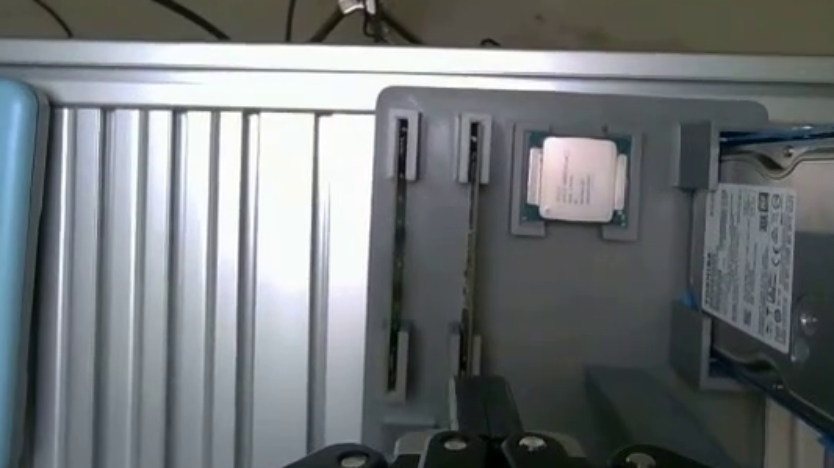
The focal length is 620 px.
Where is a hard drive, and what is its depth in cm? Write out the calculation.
Pixel: (814, 280)
Edge pixels: (812, 136), (812, 424)
Size in the image = 424 - 136 = 288 px
Real size ≈ 10.2 cm
Depth = focal length * real size / size in the image = 620 * 10.2 / 288 = 22.0 cm
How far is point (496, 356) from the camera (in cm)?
32.5
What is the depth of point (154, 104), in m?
0.34
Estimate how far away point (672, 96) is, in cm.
33.6
